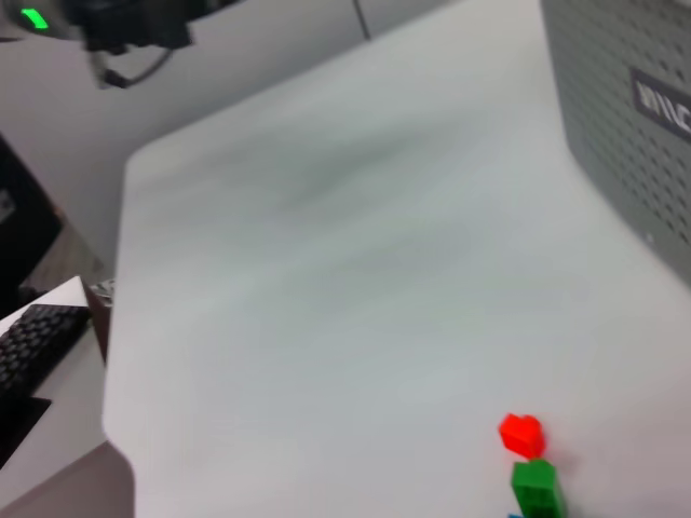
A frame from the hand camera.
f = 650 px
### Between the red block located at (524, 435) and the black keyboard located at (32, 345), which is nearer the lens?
The red block

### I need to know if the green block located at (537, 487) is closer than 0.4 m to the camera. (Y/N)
Y

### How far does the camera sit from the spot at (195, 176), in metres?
About 0.608 m

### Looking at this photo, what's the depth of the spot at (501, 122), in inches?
About 19.2 in

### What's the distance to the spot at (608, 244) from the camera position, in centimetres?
About 36.3 cm

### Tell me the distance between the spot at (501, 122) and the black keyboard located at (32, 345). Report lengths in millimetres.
About 629 mm

